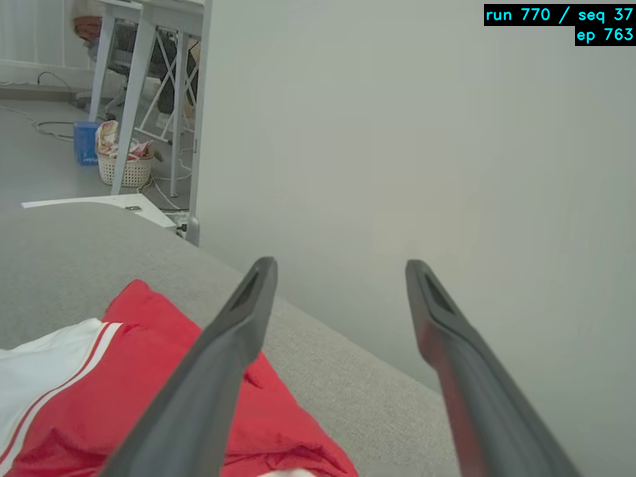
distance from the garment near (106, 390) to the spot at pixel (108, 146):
159.9 cm.
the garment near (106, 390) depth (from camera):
26.7 cm.
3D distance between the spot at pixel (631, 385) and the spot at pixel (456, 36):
53.6 cm.
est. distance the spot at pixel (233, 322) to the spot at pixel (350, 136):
53.1 cm.
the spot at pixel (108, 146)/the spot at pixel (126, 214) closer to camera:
The spot at pixel (126, 214).
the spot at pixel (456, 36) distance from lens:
43.8 cm.
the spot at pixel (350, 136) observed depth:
57.1 cm.
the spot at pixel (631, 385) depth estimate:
41.6 cm.
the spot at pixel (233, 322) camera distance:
8.5 cm.
